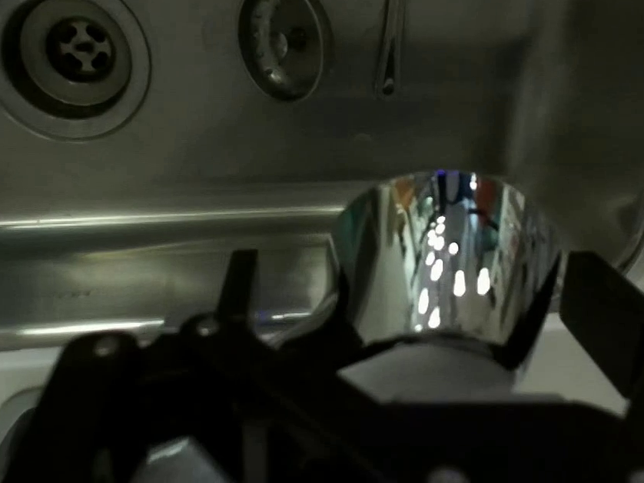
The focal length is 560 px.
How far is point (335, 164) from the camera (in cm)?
44.6
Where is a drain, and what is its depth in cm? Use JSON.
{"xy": [61, 49], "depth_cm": 38.9}
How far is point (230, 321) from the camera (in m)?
0.117
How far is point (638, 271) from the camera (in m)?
0.370
